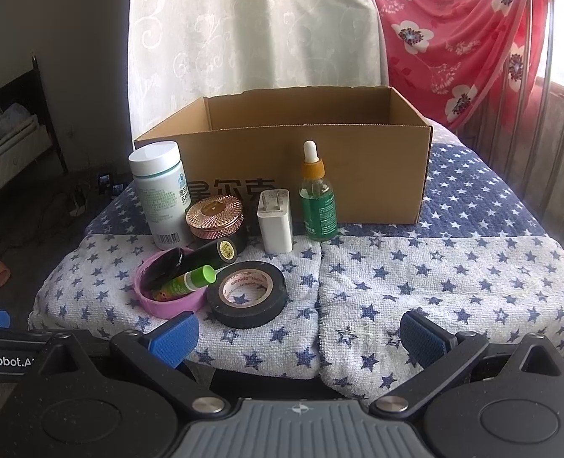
Operator: Given the green-capped stick located at (191,278) and point (58,172), return the one closer to the camera.
Robot: The green-capped stick located at (191,278).
Operator: What's the as-the-crow-flies distance from point (296,200) to point (93,148) in cm? A rough figure will do.
Robot: Approximately 210 centimeters.
Operator: how far between the green-capped stick located at (191,278) and point (58,172)
In cm, please. A rough figure will do.
Robot: Approximately 240 centimeters.
Operator: how far between point (307,183) and the dark tube located at (208,253)
In cm, please. A rough figure will do.
Robot: Approximately 11 centimeters.
Operator: Estimate depth: point (506,229). In cm, please. A rough figure will do.
Robot: Approximately 29 centimeters.
Operator: Which one is deeper in the image, the dark tube located at (208,253) or point (296,200)?
Robot: Point (296,200).
Operator: Please determine how far apart point (72,307) and point (506,229) are. In cm, please. A rough figure will do.
Robot: Approximately 47 centimeters.
Operator: I want to know how far point (93,148) is from the camera. In cm, please. A rough figure will do.
Robot: Approximately 185 centimeters.
